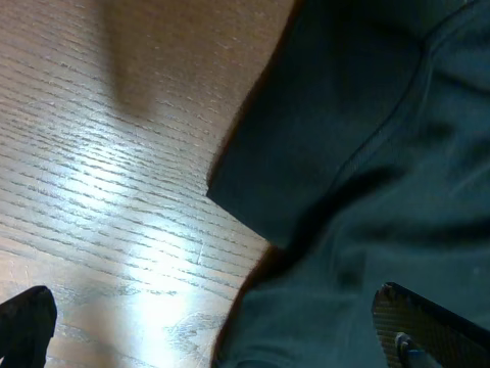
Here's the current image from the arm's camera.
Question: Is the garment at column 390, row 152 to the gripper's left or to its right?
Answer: right

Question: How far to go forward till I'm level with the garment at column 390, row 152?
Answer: 10.2 cm

